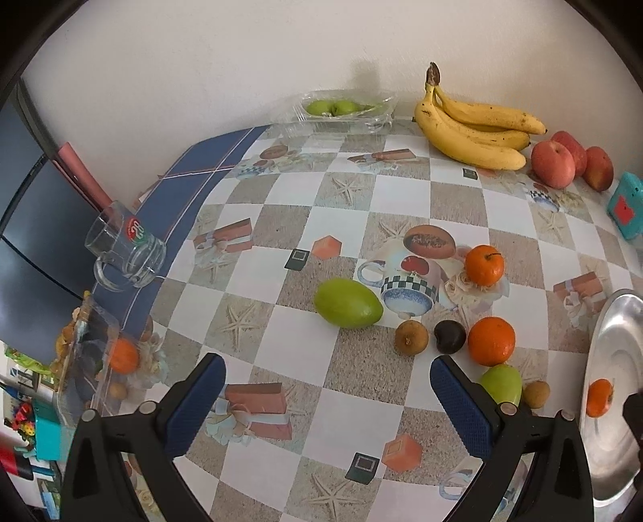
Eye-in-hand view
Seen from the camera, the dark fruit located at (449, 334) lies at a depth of 6.6 in.
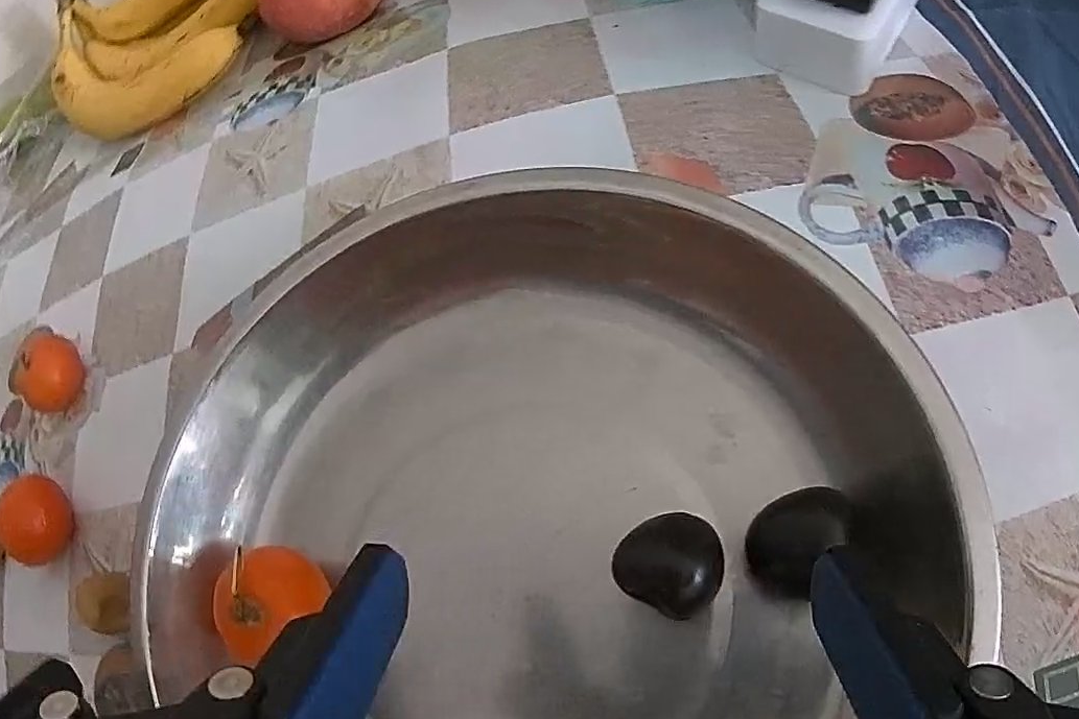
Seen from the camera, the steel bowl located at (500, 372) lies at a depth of 7.6 in.
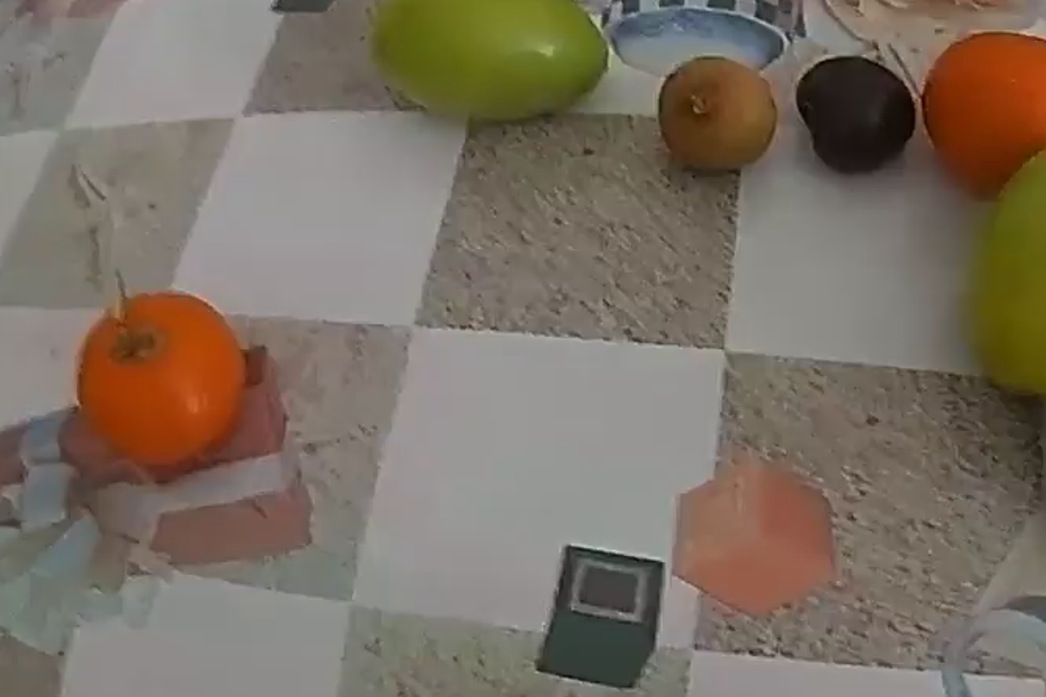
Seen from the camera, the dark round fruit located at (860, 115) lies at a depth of 7.6 in.
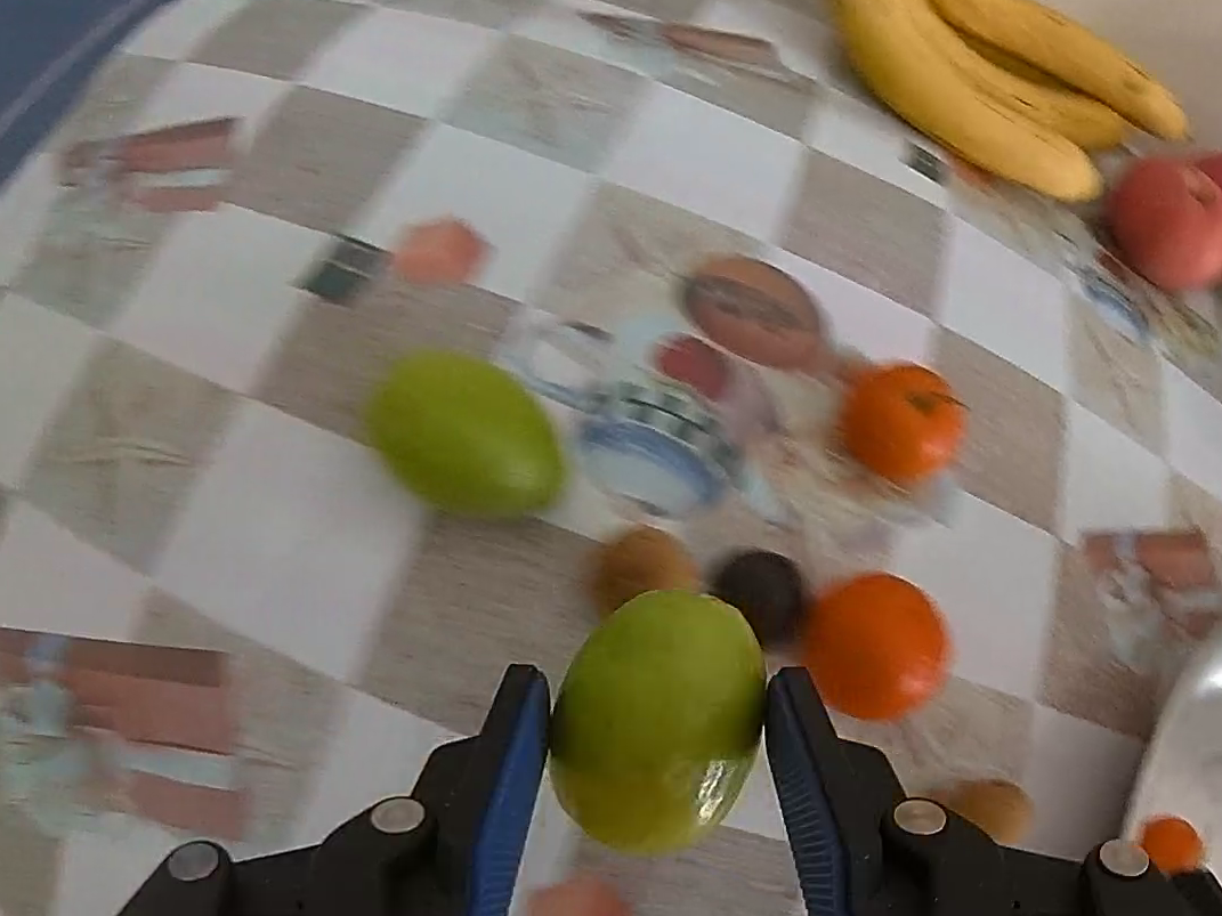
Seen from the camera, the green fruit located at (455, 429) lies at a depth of 6.2 in.
